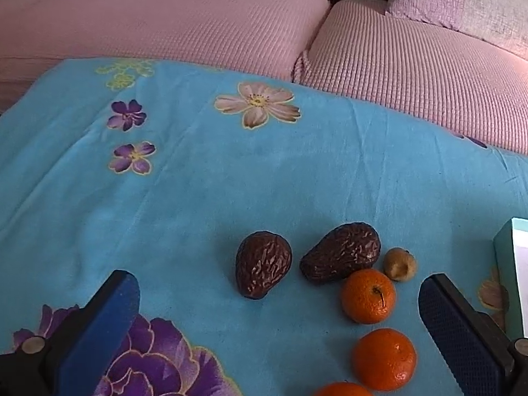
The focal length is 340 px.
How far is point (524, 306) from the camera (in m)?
0.206
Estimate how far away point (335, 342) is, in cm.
19.0
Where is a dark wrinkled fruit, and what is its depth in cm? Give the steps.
Position in the image: (263, 254)
Edge pixels: (237, 284), (283, 238)
Size in the image = sqrt((283 - 237)^2 + (284 - 238)^2) = 65 px
True size: about 4.2 cm
Depth = focal length * true size / size in the image = 340 * 4.2 / 65 = 22.0 cm
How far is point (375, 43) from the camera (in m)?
0.503
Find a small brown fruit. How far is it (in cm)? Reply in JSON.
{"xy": [400, 264], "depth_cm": 21.8}
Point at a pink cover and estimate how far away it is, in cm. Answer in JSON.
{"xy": [442, 76], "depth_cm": 45.3}
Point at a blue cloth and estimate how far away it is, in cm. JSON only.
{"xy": [34, 219], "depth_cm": 21.6}
